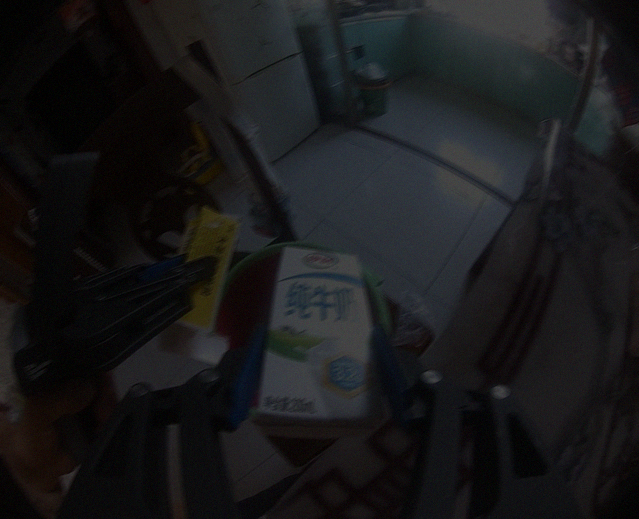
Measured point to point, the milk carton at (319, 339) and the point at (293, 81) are 1.540 m apart.
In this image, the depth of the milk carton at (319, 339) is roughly 0.107 m.
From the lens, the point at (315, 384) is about 0.092 m away.
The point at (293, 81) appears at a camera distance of 1.131 m.
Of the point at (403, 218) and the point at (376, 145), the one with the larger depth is the point at (376, 145).
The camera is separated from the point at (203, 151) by 1.387 m.
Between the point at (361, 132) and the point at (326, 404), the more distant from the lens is the point at (361, 132).
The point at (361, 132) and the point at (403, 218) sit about 0.772 m from each other.
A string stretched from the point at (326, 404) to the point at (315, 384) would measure 0.010 m.
